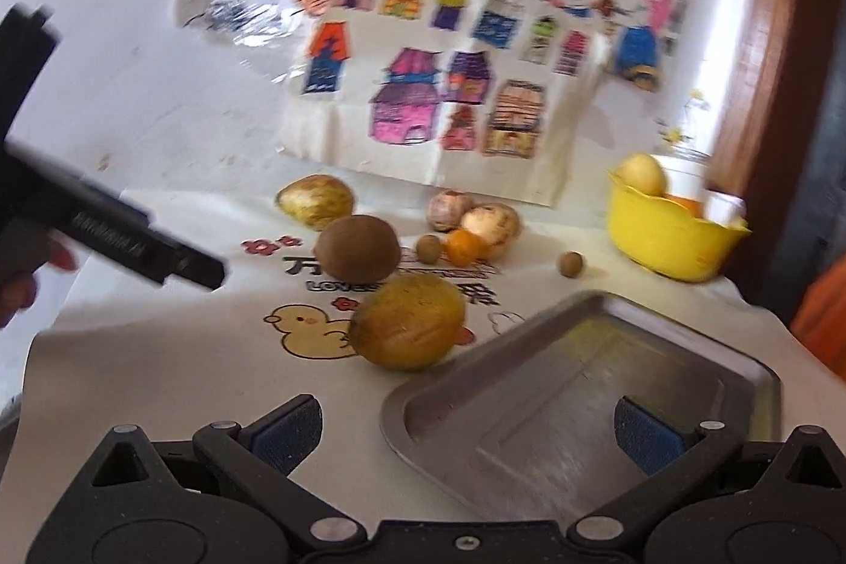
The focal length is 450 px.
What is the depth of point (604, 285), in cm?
50.4
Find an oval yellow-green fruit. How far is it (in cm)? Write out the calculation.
Position in the image: (410, 321)
Endpoints: (387, 368), (428, 274)
Apparent size = √((428 − 387)² + (368 − 274)²) = 103 px
Actual size ≈ 6.5 cm
Depth = focal length × actual size / apparent size = 450 × 6.5 / 103 = 28.4 cm
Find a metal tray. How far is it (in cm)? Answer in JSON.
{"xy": [515, 426], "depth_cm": 27.4}
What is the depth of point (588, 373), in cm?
34.4
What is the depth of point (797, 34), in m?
0.444
